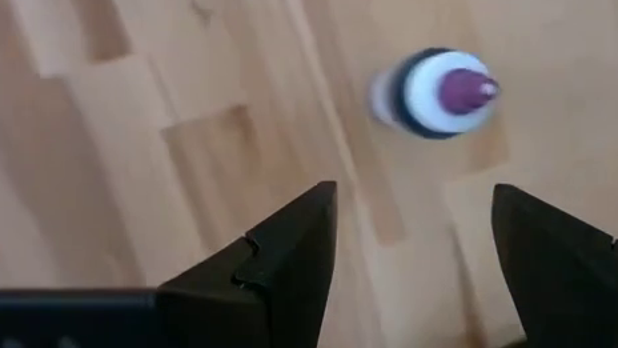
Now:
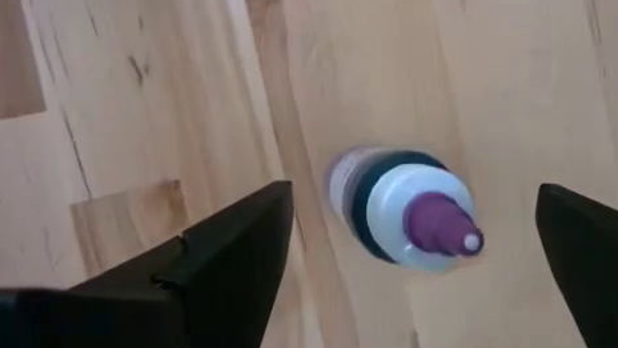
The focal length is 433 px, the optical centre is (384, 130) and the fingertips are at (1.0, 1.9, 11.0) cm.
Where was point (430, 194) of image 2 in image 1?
[454, 71]
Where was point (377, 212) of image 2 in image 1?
[412, 95]
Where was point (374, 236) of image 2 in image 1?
[414, 115]
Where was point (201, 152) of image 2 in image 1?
[261, 79]
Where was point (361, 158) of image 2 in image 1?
[395, 66]
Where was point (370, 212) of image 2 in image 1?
[407, 97]
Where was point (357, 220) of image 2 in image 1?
[399, 105]
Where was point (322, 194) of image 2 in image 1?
[363, 106]
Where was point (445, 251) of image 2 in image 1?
[471, 105]
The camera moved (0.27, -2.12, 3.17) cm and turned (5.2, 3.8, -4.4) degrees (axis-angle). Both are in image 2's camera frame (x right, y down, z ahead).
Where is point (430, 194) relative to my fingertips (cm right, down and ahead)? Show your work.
Same point in image 1: (454, 71)
Lens distortion: small
Without the rotation = (454, 71) rotated by (-5.2, -3.8, 4.4) degrees = (427, 115)
Disparity in y = 115 - 194 = -79 px
Pixels from centre = 115 - 130 = -15 px
Depth = (focal length * move down - pixels from centre * move ahead) / disparity = (433 * (-2.12) - (-15) * 3.17) / (-79) = (-917.96 - (-47.55)) / (-79) = -870.41 / (-79) = 11.0 cm
Right of the camera = (x - centre x) * depth / focal length = (430 - 384) * 11.0 / 433 = 1.2 cm
Down from the camera = (y - centre y) * depth / focal length = (194 - 130) * 11.0 / 433 = 1.6 cm
Offset = (right, down, depth) - fingertips = (1.2, 1.6, 11.0) - (1.0, 1.9, 11.0) = (0.2, -0.3, 0.0) cm
Would the fingertips close on that exact spot? yes
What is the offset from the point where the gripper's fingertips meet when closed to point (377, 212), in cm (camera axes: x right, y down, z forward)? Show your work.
Same point in image 1: (412, 95)
Lens distortion: small
Without the rotation = (412, 95) rotated by (-5.2, -3.8, 4.4) degrees = (384, 136)
Disparity in y = 136 - 212 = -76 px
Pixels from centre = 136 - 130 = 6 px
Depth = (focal length * move down - pixels from centre * move ahead) / disparity = (433 * (-2.12) - 6 * 3.17) / (-76) = (-917.96 - 19.02) / (-76) = -936.98 / (-76) = 12.3 cm
Right of the camera = (x - centre x) * depth / focal length = (377 - 384) * 12.3 / 433 = -0.2 cm
Down from the camera = (y - centre y) * depth / focal length = (212 - 130) * 12.3 / 433 = 2.3 cm
Offset = (right, down, depth) - fingertips = (-0.2, 2.3, 12.3) - (1.0, 1.9, 11.0) = (-1.2, 0.4, 1.3) cm
Would the fingertips close on that exact spot? maybe
